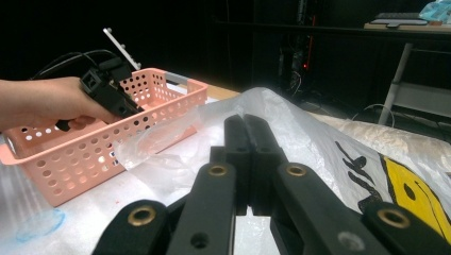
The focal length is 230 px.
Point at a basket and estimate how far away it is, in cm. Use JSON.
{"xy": [66, 160], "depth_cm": 27.9}
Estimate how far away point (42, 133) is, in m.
0.42
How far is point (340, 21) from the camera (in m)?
1.68
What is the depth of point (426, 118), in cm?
148.3
